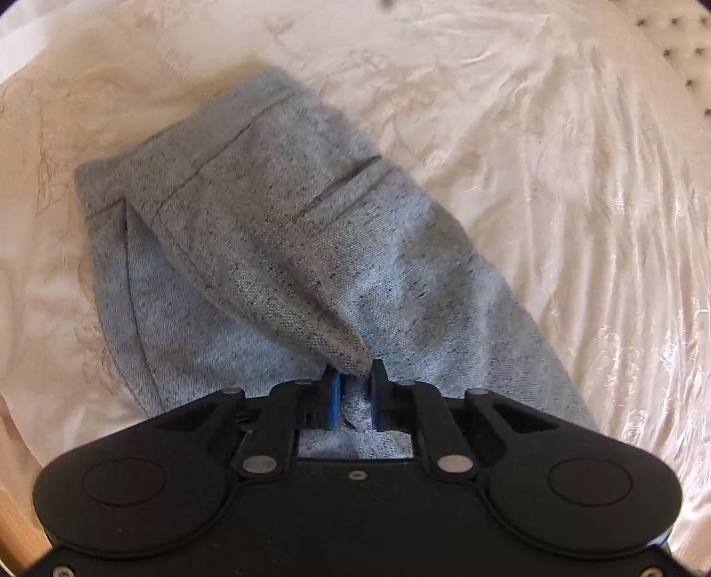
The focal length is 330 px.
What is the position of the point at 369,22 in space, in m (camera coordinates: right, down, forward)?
(0.009, -0.258, 0.241)

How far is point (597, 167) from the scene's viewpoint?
12.13 inches

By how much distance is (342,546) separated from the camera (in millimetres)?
40

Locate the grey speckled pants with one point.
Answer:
(276, 248)

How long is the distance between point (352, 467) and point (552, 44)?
2.087ft

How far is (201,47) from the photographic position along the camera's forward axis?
7.63 inches

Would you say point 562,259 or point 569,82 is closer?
point 562,259

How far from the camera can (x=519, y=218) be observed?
9.71 inches

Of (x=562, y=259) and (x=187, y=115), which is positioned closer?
(x=187, y=115)

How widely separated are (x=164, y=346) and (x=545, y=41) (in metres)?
0.630

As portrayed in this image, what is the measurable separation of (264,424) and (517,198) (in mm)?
262

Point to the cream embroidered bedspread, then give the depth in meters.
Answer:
(555,177), 0.275 meters

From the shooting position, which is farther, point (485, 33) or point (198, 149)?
point (485, 33)

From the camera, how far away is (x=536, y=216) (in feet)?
0.831

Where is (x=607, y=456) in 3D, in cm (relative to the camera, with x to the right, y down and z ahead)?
(5.5, 3.7, 5.1)

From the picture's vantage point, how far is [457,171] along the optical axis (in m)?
0.237

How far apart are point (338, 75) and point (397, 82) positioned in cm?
5.0

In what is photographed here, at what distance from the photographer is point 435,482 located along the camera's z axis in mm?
55

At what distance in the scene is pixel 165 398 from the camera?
143 mm

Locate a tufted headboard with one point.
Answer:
[685, 48]
